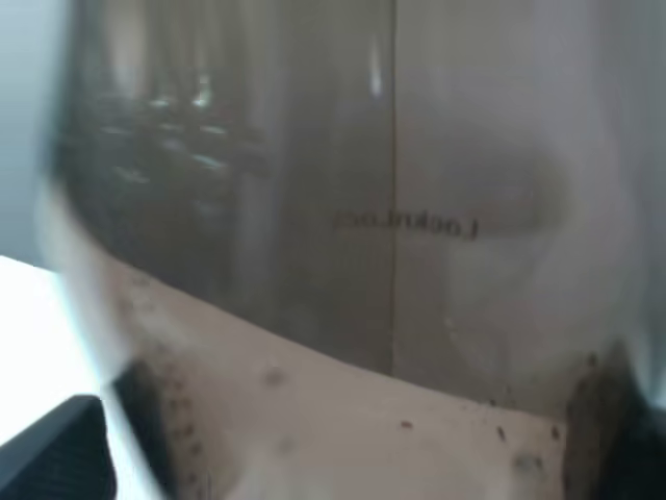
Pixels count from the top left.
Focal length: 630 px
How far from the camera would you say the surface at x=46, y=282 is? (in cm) 31.4 centimeters
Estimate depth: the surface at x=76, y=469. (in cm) 10.3 centimeters
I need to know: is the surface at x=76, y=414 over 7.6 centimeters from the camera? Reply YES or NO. YES
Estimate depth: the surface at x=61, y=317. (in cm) 29.5 centimeters
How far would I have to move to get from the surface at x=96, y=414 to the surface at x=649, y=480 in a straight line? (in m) 0.091 meters
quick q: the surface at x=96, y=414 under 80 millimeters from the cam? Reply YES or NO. NO
